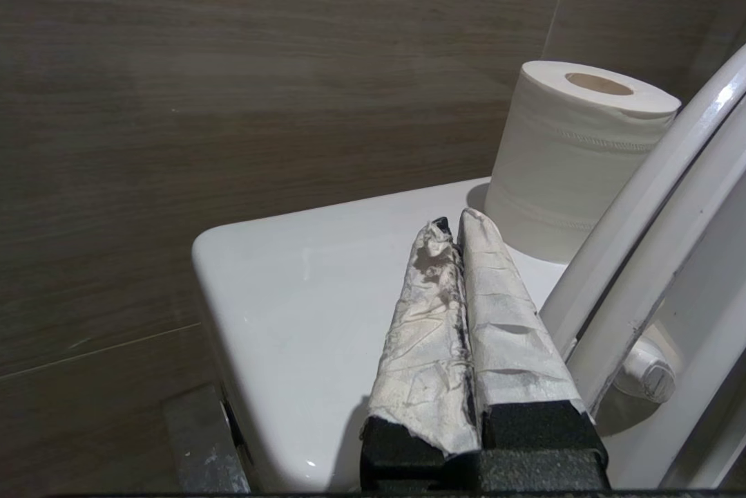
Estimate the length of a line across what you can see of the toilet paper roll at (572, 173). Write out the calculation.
Actual span: about 13.5 cm
Opposite edges: (546, 260), (605, 70)
Apparent span = sqrt((605 - 546)^2 + (260 - 70)^2) = 199 px
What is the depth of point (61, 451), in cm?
40.7
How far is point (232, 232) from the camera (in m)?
0.271
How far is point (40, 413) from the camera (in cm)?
37.5
